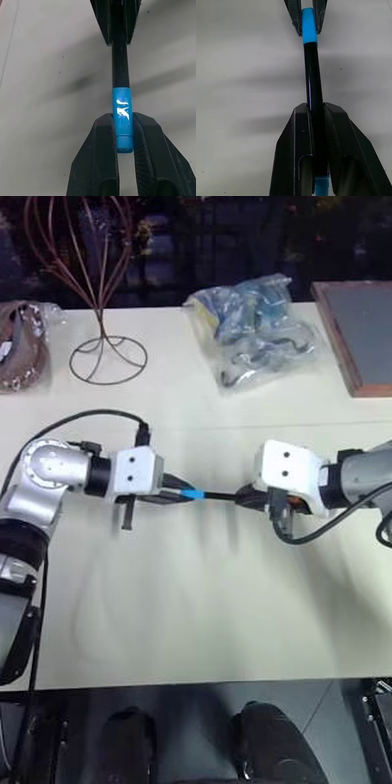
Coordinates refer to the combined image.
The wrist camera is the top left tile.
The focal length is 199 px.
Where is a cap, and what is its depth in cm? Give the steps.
Pixel: (123, 116)
Endpoints: (121, 87), (124, 153)
Span in pixels = √((124 − 121)² + (153 − 87)²) = 66 px
Physical span ≈ 3.2 cm
Distance = focal length × physical span / span in pixels = 199 × 3.2 / 66 = 9.6 cm
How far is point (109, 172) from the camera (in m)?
0.061
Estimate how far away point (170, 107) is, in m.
0.157
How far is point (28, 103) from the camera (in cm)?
23.4
